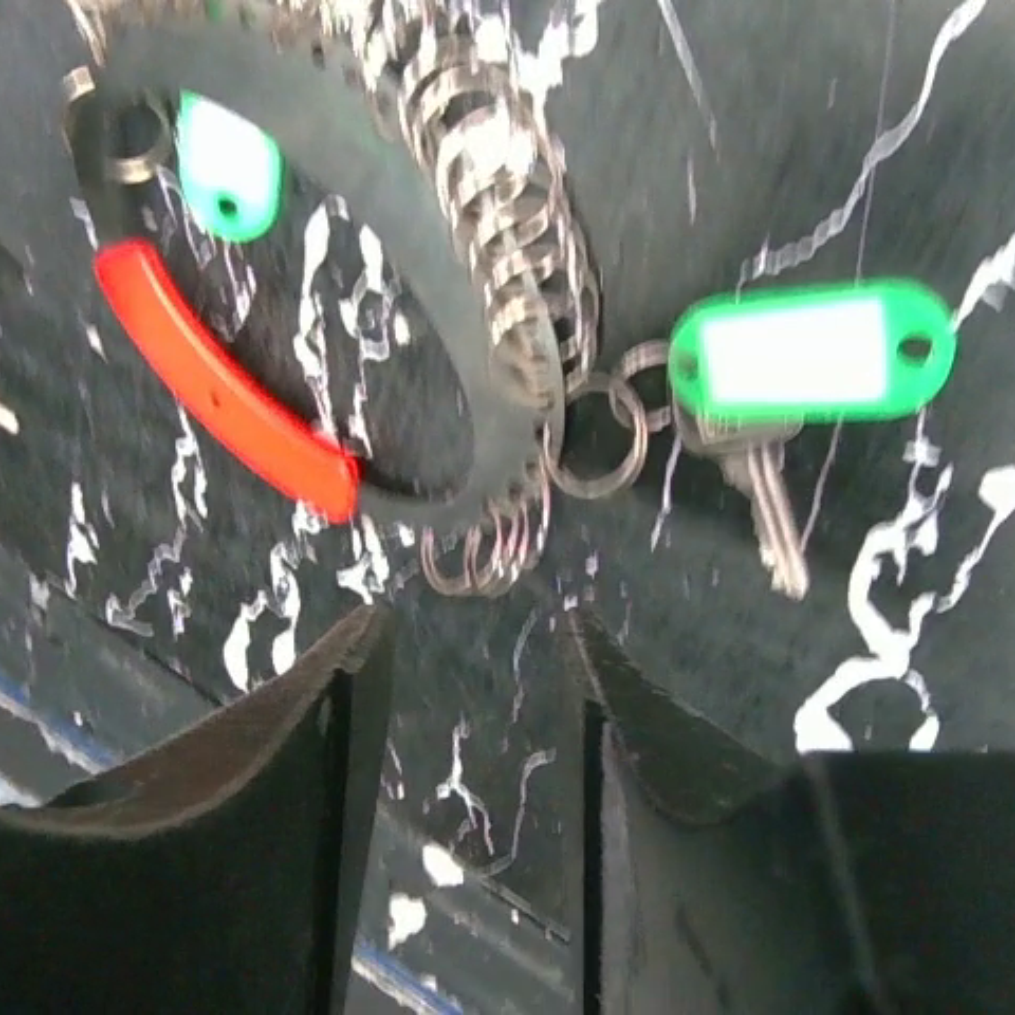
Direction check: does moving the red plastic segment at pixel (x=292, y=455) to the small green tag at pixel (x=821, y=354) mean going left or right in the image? Right
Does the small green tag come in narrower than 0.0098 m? No
